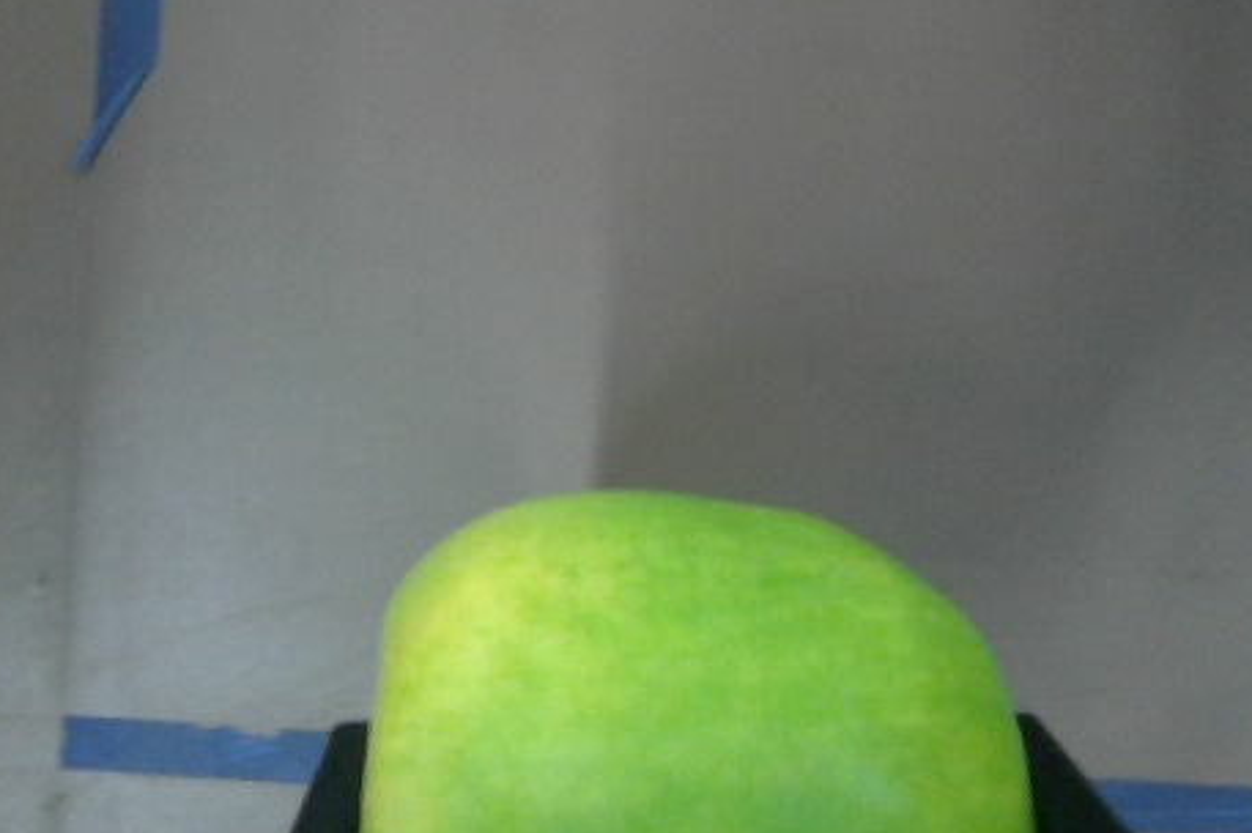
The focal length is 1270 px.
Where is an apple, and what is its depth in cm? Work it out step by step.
Pixel: (686, 738)
Edges: (371, 731), (1017, 731)
Size in pixels = 1017 - 371 = 646 px
Real size ≈ 7.3 cm
Distance from the camera = focal length · real size / size in pixels = 1270 · 7.3 / 646 = 14.4 cm
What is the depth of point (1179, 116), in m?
0.215
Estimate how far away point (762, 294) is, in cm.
21.7
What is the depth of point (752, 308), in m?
0.217
